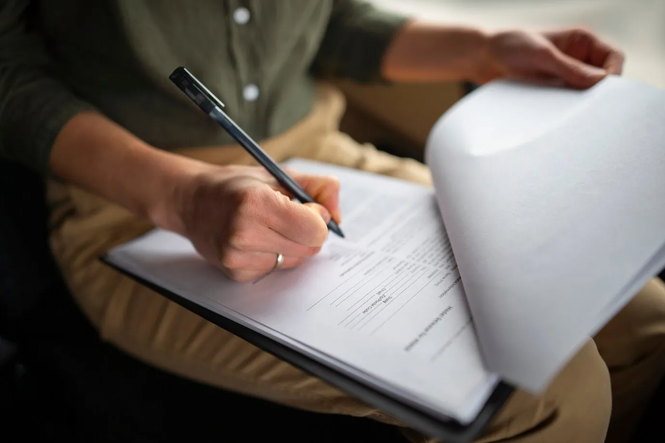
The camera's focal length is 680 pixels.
I'd like the distance from the camera to the pen clip. Roughly is fine. Tell me briefly. Maybe 39 centimetres.
How long is the pen at <241, 135>? Roughly is fine. Tell me briefly. Probably 14 centimetres.
Please determine how far apart the pen clip at <194, 88> and the paper form at <353, 296> are. Roughly is fine. Tell me briefly. Roughly 15 centimetres in a straight line.
